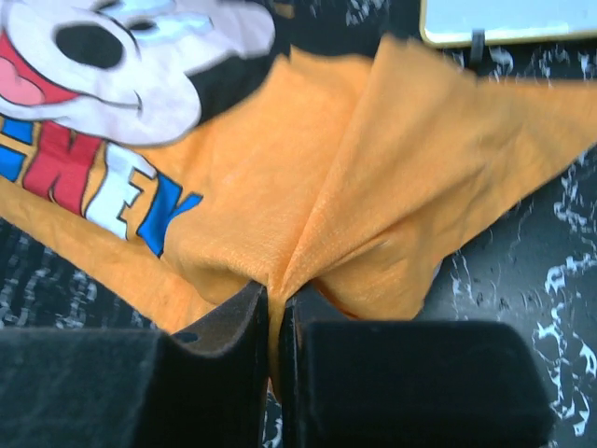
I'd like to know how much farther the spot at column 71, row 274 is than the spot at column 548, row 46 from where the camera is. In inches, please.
5.1 in
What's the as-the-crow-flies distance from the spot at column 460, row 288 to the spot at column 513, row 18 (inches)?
12.2 in
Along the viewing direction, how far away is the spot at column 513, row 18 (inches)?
16.1 in
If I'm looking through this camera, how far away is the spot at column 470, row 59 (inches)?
17.2 in
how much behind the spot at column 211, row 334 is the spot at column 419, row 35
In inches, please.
16.0 in
